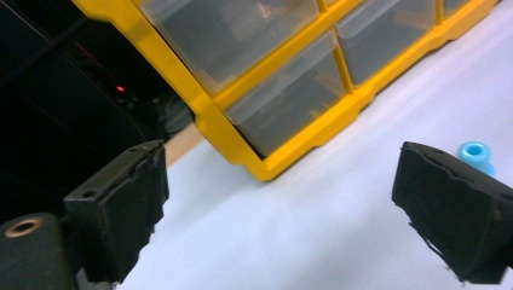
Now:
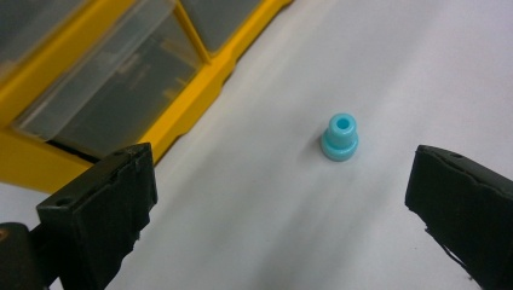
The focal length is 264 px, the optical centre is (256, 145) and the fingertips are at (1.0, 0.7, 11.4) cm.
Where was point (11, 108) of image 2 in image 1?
[227, 99]
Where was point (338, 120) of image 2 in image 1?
[468, 147]
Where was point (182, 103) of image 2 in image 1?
[322, 121]
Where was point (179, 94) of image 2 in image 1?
[322, 114]
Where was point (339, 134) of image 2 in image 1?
[469, 160]
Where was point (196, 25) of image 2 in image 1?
[348, 63]
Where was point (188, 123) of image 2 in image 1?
[324, 138]
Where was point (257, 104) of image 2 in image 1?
[388, 130]
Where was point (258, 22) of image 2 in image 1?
[402, 63]
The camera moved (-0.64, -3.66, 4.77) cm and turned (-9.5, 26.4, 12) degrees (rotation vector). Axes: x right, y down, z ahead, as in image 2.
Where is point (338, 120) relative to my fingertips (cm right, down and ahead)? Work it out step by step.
Same point in image 1: (468, 147)
Lens distortion: small
Corrected for the turn = (468, 147) rotated by (9.5, -26.4, -12) degrees = (309, 82)
Disparity in y = 82 - 120 = -38 px
Pixels from centre = 82 - 145 = -63 px
Depth = (focal length · move down - pixels from centre · move ahead) / disparity = (264 · (-3.66) - (-63) · 4.77) / (-38) = (-966.24 - (-300.51)) / (-38) = -665.73 / (-38) = 17.5 cm
Right of the camera = (x - centre x) · depth / focal length = (338 - 256) · 17.5 / 264 = 5.4 cm
Down from the camera = (y - centre y) · depth / focal length = (120 - 145) · 17.5 / 264 = -1.7 cm
From the fingertips = (right, down, depth) - fingertips = (5.4, -1.7, 17.5) - (1.0, 0.7, 11.4) = (4.4, -2.4, 6.1) cm
Between the fingers? no
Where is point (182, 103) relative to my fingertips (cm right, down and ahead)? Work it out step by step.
Same point in image 1: (322, 121)
Lens distortion: small
Corrected for the turn = (322, 121) rotated by (9.5, -26.4, -12) degrees = (187, 75)
Disparity in y = 75 - 103 = -28 px
Pixels from centre = 75 - 145 = -70 px
Depth = (focal length · move down - pixels from centre · move ahead) / disparity = (264 · (-3.66) - (-70) · 4.77) / (-28) = (-966.24 - (-333.9)) / (-28) = -632.34 / (-28) = 22.6 cm
Right of the camera = (x - centre x) · depth / focal length = (182 - 256) · 22.6 / 264 = -6.3 cm
Down from the camera = (y - centre y) · depth / focal length = (103 - 145) · 22.6 / 264 = -3.6 cm
From the fingertips = (right, down, depth) - fingertips = (-6.3, -3.6, 22.6) - (1.0, 0.7, 11.4) = (-7.3, -4.3, 11.2) cm
Between the fingers? no
